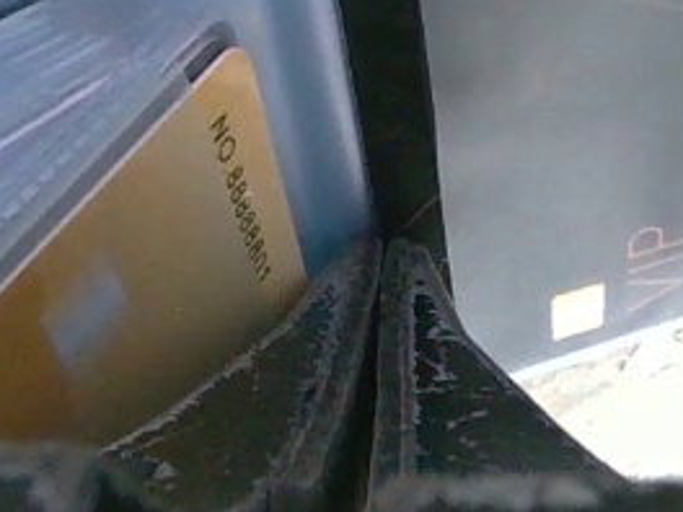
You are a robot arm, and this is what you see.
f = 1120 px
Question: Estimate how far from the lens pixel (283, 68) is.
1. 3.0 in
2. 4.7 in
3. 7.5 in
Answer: 2.

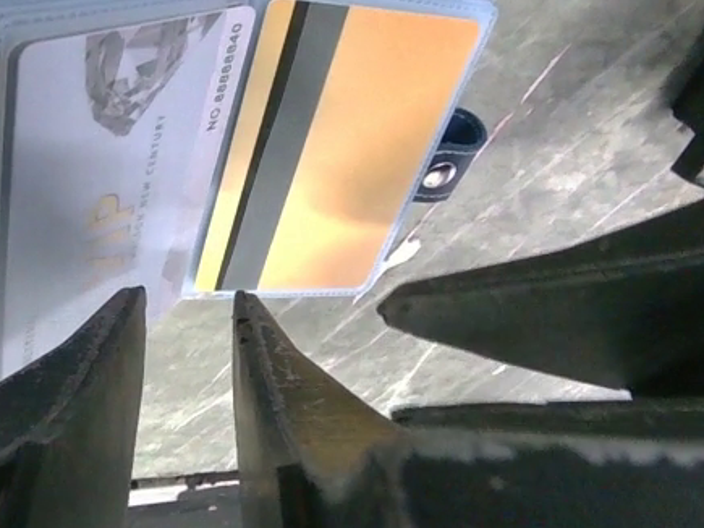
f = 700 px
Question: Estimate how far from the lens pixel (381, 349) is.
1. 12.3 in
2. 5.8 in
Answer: 1.

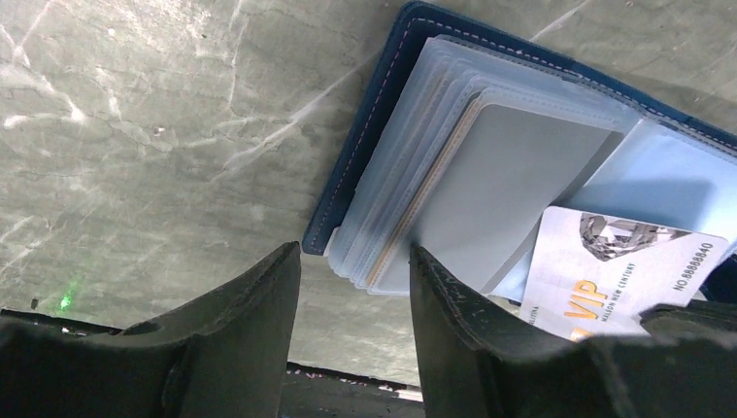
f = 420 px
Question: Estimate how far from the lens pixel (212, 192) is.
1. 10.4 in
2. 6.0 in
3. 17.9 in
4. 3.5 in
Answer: 2.

